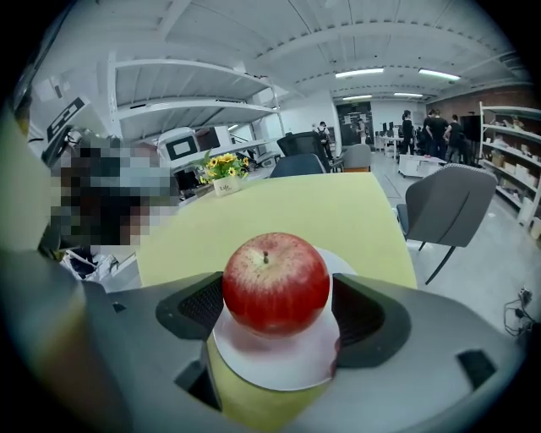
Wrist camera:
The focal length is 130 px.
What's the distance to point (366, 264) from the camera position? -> Approx. 13 centimetres
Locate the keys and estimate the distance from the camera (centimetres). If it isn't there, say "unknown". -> unknown
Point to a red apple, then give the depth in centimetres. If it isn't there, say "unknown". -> (275, 282), 7 centimetres
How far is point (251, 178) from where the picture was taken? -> Approx. 150 centimetres
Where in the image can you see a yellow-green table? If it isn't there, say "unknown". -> (320, 211)
